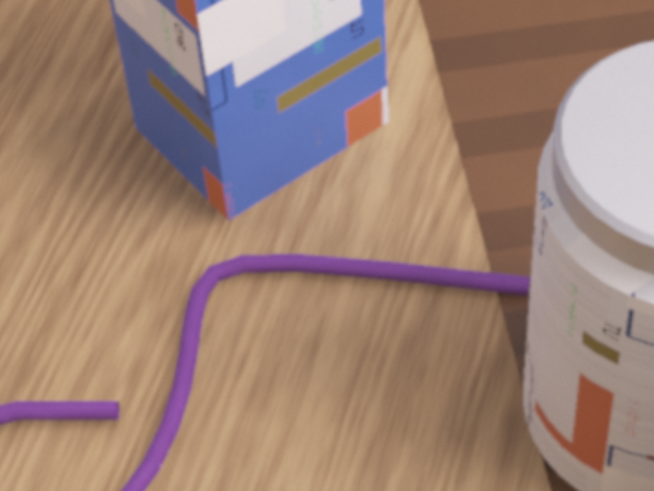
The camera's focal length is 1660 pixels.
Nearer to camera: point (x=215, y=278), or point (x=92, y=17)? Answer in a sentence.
The closer one is point (x=215, y=278).
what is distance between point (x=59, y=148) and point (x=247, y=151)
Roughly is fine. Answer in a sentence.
It's about 9cm.
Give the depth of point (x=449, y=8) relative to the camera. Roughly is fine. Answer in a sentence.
That's 66cm.
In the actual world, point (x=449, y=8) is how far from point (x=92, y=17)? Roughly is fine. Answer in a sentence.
That's roughly 14cm.
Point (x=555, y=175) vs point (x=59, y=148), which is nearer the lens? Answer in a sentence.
The nearer one is point (x=555, y=175).
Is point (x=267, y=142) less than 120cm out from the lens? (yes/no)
yes
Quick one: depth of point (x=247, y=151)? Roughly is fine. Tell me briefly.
Around 58cm.
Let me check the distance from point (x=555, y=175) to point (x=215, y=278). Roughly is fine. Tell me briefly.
Best guess: 17cm.
